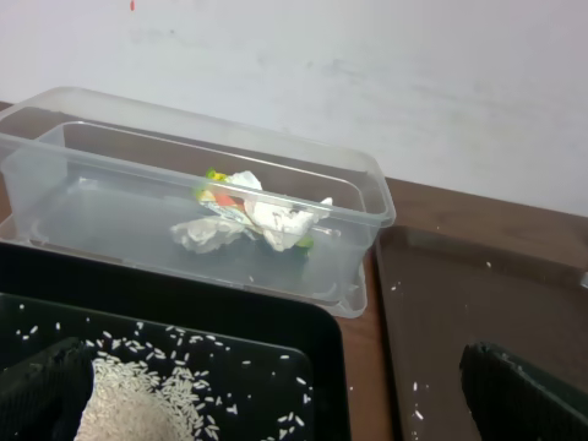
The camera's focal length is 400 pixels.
**How far is point <203, 305> from me, looking through this camera? No need to be exact.**
29 cm

**Depth estimate for point <223, 417>, please. No need to be exact.**
24 cm

**Tell me if point <147, 79> is nearer to the camera than 37 cm.**
No

**For this photo, is point <311, 196> or point <326, 76> closer to the camera?**
Point <311, 196>

**Tell me how much more distant point <468, 43> is than point <240, 128>. No need to be exact.**
15 cm

**Quick check: how far is point <468, 43> from point <223, 417>? No need to be exact.**
55 cm

**Give the 3D distance separating point <240, 128> and point <311, 196>. No need to be exact.**
10 cm

